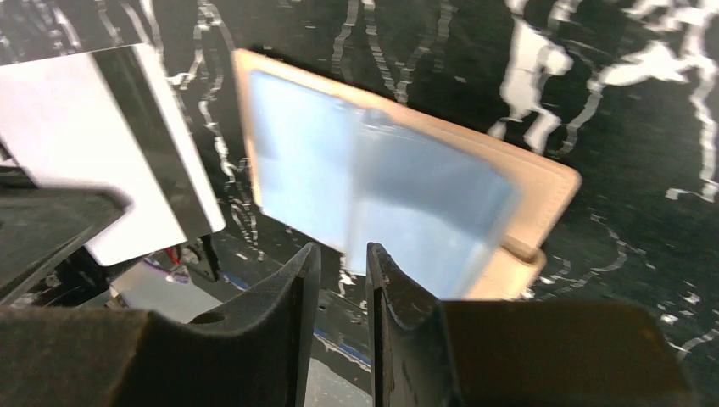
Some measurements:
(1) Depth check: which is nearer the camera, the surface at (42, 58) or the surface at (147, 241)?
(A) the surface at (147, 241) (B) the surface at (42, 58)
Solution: A
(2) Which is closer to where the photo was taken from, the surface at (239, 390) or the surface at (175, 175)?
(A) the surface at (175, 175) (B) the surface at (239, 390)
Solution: B
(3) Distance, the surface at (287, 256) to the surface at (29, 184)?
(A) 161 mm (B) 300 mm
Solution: A
